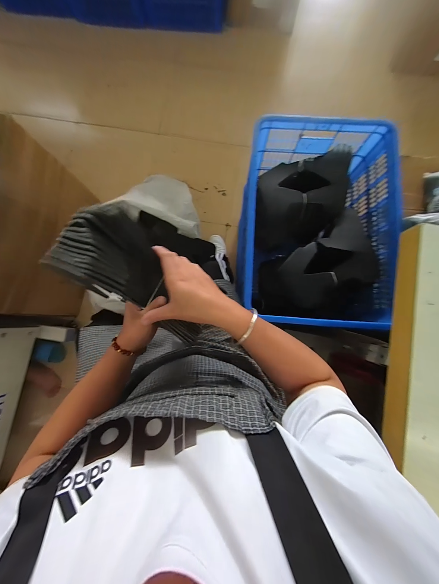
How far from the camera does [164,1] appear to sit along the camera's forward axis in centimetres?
132.3

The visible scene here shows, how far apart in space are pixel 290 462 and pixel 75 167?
1867mm

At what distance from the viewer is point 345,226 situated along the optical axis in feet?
2.112

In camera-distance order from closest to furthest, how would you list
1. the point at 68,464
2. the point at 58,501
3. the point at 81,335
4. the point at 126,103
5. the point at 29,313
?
the point at 58,501
the point at 68,464
the point at 81,335
the point at 29,313
the point at 126,103

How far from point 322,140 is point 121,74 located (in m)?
1.571

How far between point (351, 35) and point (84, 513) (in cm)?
219.7

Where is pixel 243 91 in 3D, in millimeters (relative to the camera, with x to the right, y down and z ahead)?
(172, -1459, 1559)

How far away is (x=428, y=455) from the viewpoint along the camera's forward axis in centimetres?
33.0

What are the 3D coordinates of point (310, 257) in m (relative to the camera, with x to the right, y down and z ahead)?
(0.255, -0.096, 0.602)

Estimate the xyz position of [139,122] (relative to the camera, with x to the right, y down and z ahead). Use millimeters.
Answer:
(-582, -1245, 1572)

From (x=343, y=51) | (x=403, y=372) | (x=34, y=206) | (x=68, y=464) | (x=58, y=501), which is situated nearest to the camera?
(x=58, y=501)

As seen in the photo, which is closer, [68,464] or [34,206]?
[68,464]

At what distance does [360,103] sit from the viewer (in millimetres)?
1468

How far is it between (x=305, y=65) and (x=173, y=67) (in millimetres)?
885

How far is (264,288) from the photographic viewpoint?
30.49 inches

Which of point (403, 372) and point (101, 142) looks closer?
point (403, 372)

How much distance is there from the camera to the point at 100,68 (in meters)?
1.403

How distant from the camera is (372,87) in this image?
1404mm

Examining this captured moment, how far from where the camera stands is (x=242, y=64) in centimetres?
148.7

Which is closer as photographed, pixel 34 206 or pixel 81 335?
pixel 81 335

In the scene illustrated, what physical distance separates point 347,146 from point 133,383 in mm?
900

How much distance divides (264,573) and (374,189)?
861 mm

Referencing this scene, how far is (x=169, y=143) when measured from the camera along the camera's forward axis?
1.638 m
